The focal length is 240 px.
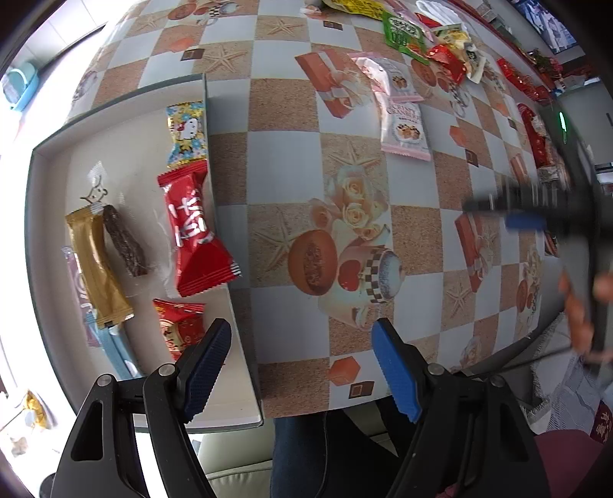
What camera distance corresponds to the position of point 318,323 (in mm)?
192

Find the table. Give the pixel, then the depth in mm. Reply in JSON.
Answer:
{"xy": [283, 161], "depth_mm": 182}

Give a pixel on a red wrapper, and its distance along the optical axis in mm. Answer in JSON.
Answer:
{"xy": [191, 229], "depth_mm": 130}

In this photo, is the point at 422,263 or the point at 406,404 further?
the point at 422,263

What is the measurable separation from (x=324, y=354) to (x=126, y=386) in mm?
161

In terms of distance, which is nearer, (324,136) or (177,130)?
(177,130)

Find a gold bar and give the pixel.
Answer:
[95,264]

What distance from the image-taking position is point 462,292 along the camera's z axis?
22.0 centimetres

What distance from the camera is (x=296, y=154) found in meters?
0.183

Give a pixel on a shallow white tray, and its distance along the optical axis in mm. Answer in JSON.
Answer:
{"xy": [127, 126], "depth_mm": 147}

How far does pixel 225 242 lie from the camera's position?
0.177m

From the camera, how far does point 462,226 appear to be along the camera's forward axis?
8.53 inches

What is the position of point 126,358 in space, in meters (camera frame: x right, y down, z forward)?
(-0.144, 0.080, 0.143)

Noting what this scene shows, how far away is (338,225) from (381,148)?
84mm

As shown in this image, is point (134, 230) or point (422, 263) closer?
point (134, 230)

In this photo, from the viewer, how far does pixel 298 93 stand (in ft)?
0.594

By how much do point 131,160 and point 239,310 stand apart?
16.3 centimetres

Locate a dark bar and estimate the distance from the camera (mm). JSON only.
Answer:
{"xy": [125, 241], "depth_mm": 145}

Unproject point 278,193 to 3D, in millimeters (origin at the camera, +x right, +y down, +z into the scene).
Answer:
(-18, -54, 182)

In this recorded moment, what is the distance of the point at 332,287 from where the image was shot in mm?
193

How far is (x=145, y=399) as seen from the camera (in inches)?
2.13

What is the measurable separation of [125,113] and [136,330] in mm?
195
